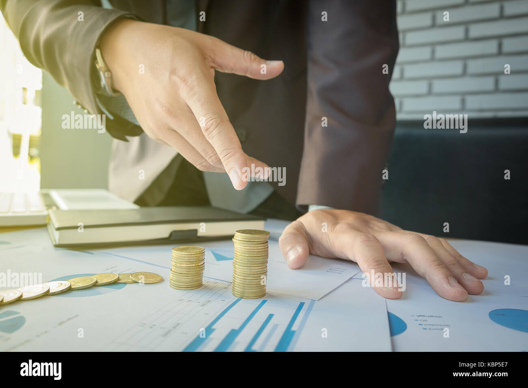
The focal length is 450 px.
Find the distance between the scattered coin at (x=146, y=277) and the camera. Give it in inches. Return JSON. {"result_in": 11.9}
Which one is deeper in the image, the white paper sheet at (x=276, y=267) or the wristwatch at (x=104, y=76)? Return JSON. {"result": "wristwatch"}
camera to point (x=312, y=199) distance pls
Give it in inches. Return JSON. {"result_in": 17.8}
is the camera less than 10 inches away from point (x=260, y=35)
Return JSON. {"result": false}
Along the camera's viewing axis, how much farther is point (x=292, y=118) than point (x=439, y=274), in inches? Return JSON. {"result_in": 10.5}
